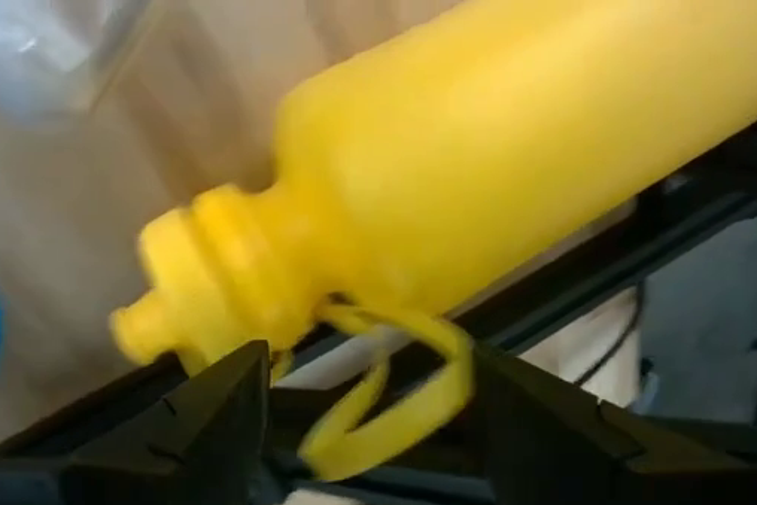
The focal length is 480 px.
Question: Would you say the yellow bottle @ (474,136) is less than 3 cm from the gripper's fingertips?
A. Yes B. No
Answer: B.

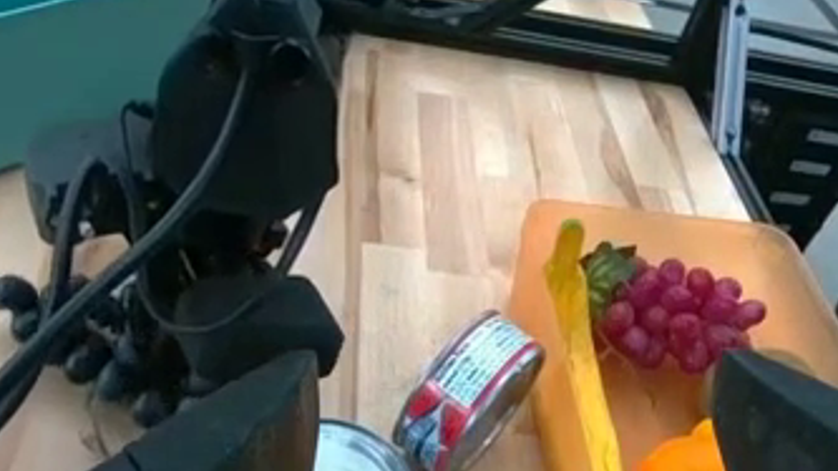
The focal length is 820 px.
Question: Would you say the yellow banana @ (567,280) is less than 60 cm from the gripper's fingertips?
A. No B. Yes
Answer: B.

